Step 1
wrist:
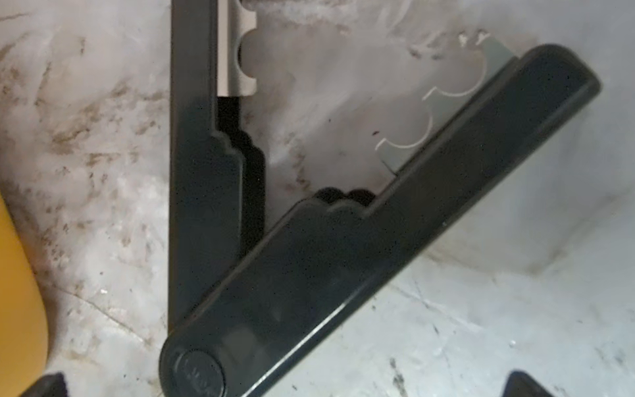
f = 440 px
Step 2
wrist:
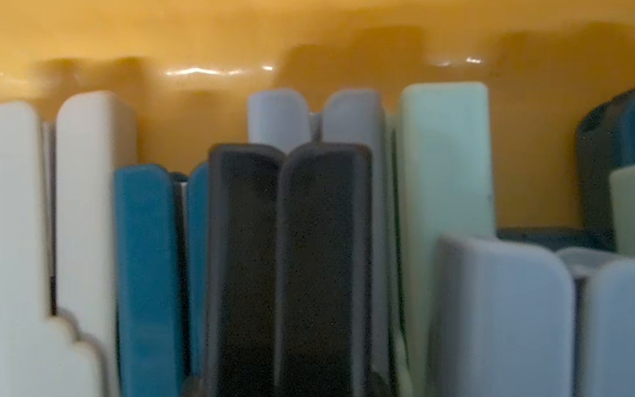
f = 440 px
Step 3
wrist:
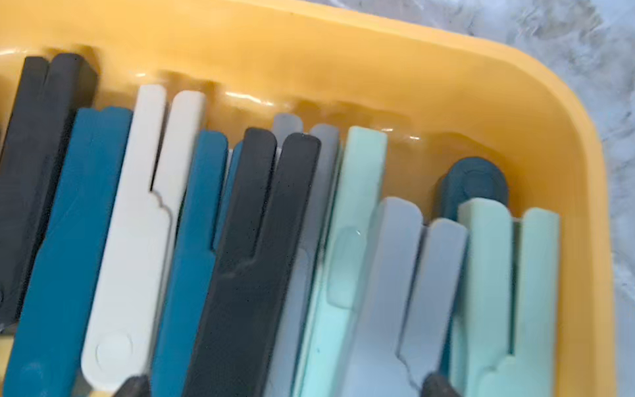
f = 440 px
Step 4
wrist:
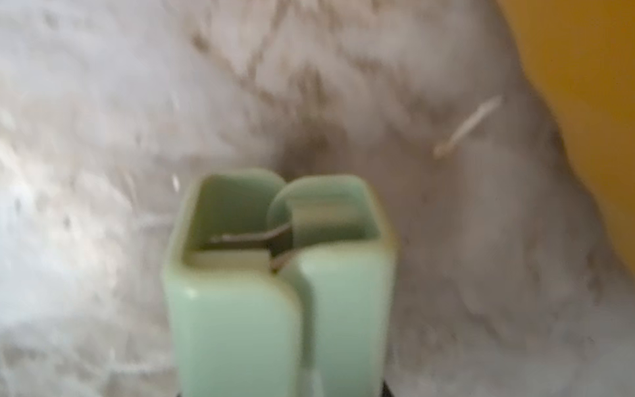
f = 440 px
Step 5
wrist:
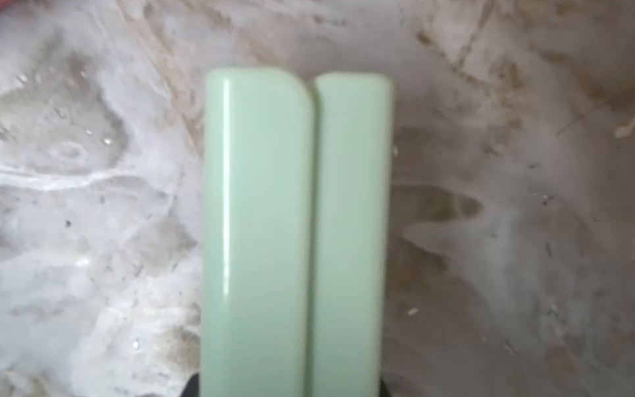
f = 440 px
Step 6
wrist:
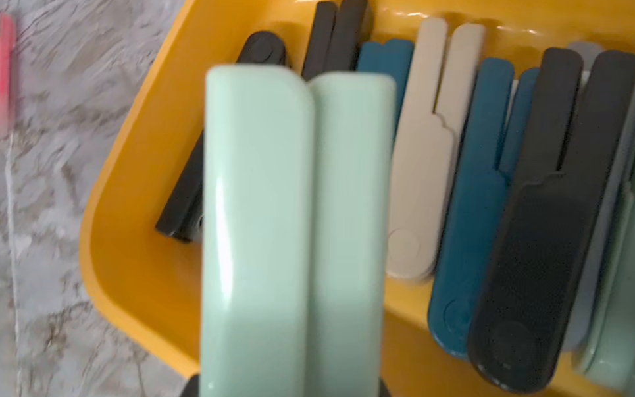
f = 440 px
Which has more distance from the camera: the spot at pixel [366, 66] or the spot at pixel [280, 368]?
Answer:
the spot at pixel [366, 66]
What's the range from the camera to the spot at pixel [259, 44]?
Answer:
281 mm
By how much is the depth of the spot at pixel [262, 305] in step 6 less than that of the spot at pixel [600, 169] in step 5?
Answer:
49 mm
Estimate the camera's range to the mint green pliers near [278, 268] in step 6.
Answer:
72 mm
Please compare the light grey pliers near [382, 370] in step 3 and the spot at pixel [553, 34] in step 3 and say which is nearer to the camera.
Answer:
the light grey pliers near [382, 370] in step 3
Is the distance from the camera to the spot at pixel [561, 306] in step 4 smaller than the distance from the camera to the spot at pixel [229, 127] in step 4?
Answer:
no
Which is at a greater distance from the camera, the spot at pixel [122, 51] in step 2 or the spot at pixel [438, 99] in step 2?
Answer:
the spot at pixel [122, 51] in step 2
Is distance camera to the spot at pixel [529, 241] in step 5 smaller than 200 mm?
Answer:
yes
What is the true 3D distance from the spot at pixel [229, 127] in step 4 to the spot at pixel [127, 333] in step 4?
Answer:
53 mm
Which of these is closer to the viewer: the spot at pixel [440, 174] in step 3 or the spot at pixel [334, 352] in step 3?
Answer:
the spot at pixel [334, 352] in step 3
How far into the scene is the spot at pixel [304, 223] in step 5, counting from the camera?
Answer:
72 mm
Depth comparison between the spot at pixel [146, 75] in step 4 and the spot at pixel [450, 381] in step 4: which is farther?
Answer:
the spot at pixel [450, 381] in step 4
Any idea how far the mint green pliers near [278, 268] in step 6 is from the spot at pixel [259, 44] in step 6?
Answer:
236 mm
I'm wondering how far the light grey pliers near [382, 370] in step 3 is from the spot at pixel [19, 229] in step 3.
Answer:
178 mm
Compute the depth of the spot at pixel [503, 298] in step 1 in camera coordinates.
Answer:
137 mm
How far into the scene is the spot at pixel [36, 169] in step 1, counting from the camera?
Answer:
172 mm
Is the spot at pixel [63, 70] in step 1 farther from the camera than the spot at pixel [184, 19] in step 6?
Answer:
no
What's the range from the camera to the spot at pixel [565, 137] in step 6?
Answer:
195 mm
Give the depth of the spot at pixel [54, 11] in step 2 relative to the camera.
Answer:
112 mm
